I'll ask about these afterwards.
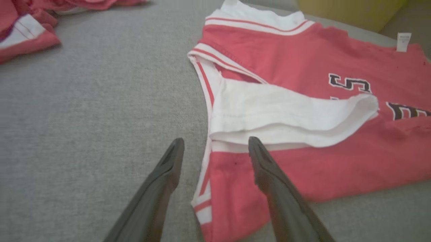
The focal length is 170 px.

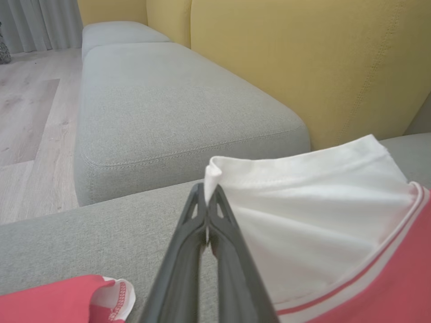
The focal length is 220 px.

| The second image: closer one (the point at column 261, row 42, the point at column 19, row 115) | point at column 261, row 42 |
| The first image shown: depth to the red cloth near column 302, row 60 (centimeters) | 19 |
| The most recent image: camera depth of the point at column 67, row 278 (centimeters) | 19 |
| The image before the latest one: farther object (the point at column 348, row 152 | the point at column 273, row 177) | point at column 348, row 152 |
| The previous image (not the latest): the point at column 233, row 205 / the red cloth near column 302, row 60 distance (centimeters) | 18 |
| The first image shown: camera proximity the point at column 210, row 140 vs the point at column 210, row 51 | point at column 210, row 140 |
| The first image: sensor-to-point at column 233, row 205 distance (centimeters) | 10 |
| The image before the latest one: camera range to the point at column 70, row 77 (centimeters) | 13 |
